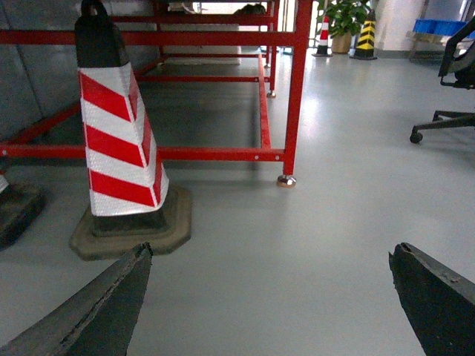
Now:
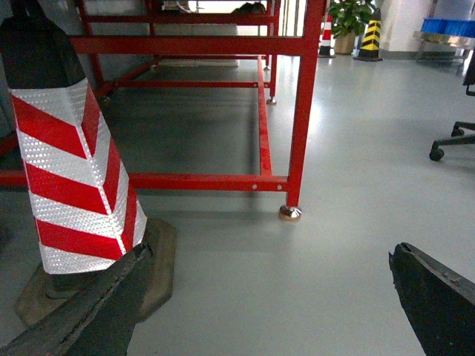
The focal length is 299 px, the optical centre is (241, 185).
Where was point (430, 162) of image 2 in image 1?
[411, 144]
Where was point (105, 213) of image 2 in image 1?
[142, 166]
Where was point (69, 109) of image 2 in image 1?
[120, 83]
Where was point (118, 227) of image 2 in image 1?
[151, 178]
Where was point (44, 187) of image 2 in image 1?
[98, 143]
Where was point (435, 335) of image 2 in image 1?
on the gripper
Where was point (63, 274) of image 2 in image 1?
[107, 216]
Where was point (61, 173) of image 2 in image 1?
[112, 133]
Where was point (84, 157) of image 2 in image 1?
[129, 121]
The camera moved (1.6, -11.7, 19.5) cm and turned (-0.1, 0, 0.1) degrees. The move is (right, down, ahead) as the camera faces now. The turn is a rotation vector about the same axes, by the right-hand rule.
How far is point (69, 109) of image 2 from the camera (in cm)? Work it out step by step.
Same point in image 1: (120, 83)
Lens distortion: small
Without the rotation = (120, 83) rotated by (0.1, 0, -0.1) degrees = (120, 83)
Parallax in x = 120 - 69 = 51 px
Pixels from centre = 120 - 241 = -121 px
Depth = (focal length · move right - pixels from centre · move ahead) / parallax = (299 · 1.6 - (-121) · 19.5) / 51 = (478.4 - (-2359.5)) / 51 = 2837.9 / 51 = 55.6 cm
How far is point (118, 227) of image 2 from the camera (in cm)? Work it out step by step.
Same point in image 1: (151, 178)
Lens distortion: small
Without the rotation = (151, 178) rotated by (0.1, 0, -0.1) degrees = (151, 178)
Parallax in y = 178 - 227 = -49 px
Pixels from centre = 178 - 185 = -7 px
Depth = (focal length · move down - pixels from centre · move ahead) / parallax = (299 · (-11.7) - (-7) · 19.5) / (-49) = (-3498.3 - (-136.5)) / (-49) = -3361.8 / (-49) = 68.6 cm
